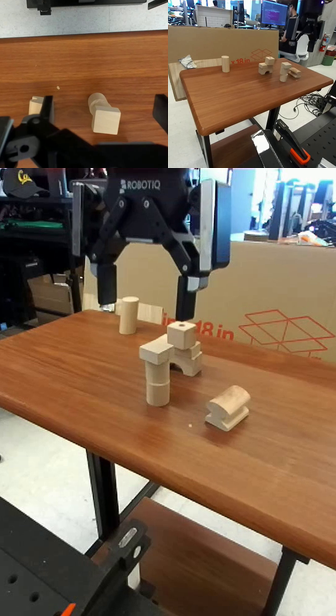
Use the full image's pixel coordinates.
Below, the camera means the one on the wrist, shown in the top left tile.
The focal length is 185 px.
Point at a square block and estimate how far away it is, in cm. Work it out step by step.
Pixel: (106, 119)
Edges: (92, 118), (119, 121)
Size in the image = sqrt((119 - 92)^2 + (121 - 118)^2) = 27 px
True size ≈ 3.3 cm
Distance = focal length * true size / size in the image = 185 * 3.3 / 27 = 22.6 cm
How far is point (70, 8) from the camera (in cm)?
98.0
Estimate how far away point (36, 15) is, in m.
0.995
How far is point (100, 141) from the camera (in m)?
0.315
